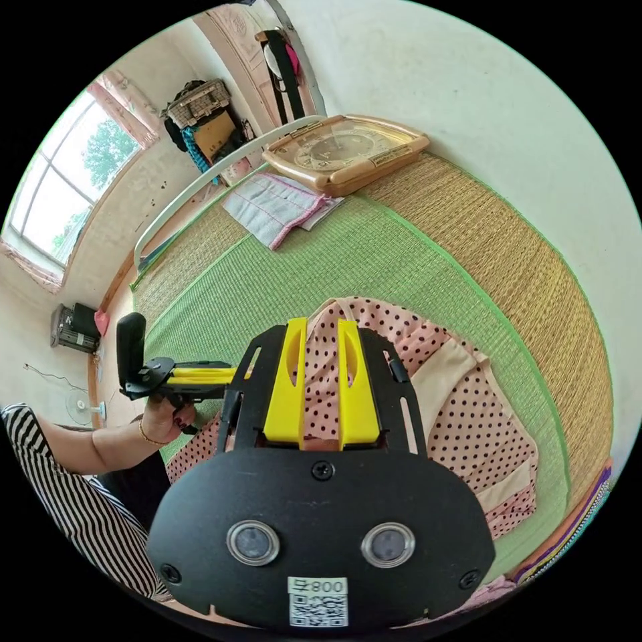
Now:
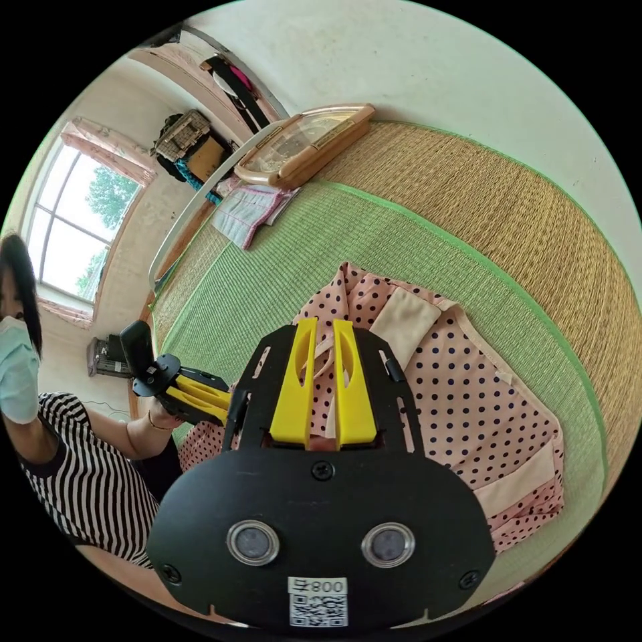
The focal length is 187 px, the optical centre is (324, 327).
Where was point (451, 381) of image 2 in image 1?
[472, 415]
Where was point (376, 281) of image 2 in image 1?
[436, 329]
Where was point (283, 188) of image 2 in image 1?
[327, 194]
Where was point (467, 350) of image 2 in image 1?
[486, 392]
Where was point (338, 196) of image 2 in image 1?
[389, 223]
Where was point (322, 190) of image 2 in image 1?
[370, 210]
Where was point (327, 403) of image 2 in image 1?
hidden
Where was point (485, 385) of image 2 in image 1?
[493, 418]
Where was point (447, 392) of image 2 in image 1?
[469, 422]
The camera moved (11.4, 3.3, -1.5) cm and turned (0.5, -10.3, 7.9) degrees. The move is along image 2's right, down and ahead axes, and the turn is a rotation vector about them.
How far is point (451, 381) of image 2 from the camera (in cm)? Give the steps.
Same point in image 1: (472, 415)
Lens distortion: too large to triangulate
Depth by eye: about 16.3 cm
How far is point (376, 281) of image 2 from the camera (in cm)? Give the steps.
Same point in image 1: (436, 329)
Lens distortion: too large to triangulate
Depth by eye: about 19.6 cm
